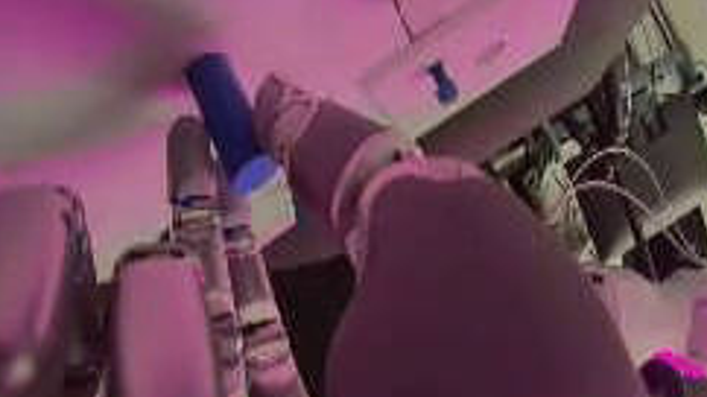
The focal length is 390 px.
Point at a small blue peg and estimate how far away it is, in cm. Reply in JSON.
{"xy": [226, 112], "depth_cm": 12.3}
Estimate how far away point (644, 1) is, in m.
0.311
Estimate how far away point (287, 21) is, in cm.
14.3
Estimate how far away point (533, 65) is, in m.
0.335
